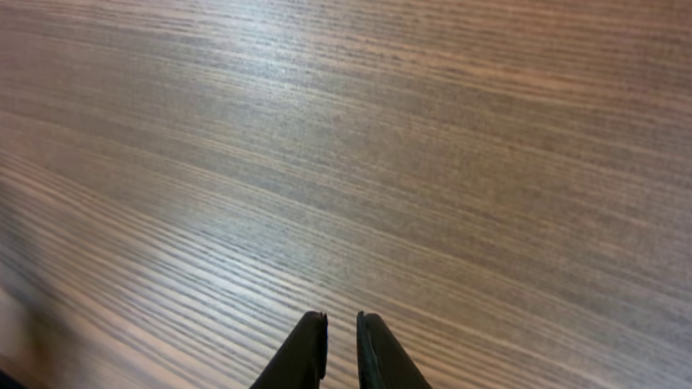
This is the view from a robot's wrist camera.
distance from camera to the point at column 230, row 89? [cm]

22.9 cm.

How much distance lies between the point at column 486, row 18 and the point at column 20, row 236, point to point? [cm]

40.1 cm.

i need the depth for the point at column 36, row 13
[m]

0.280 m.

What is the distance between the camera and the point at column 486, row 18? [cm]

17.5 cm.

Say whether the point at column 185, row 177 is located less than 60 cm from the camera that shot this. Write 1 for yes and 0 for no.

1

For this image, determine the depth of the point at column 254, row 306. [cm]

25.0 cm.

